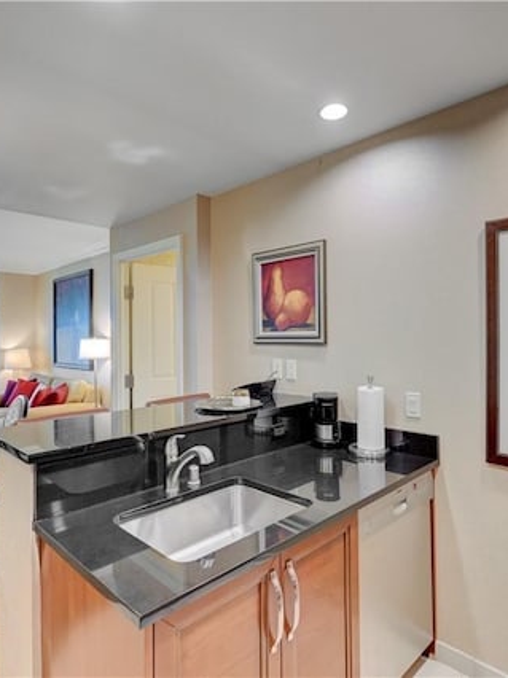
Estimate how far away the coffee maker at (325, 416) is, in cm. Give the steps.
Opposite edges: (324, 392), (328, 446)
Physical size ≈ 27.4 cm
Apparent size = sqrt((328 - 324)^2 + (446 - 392)^2) = 54 px
Focal length ≈ 430 px
Distance from the camera = focal length * physical size / apparent size = 430 * 27.4 / 54 = 218.2 cm
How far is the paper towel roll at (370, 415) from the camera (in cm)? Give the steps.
Opposite edges: (370, 383), (370, 456)
Physical size ≈ 33.0 cm
Apparent size = 456 - 383 = 73 px
Distance from the camera = focal length * physical size / apparent size = 430 * 33.0 / 73 = 194.4 cm
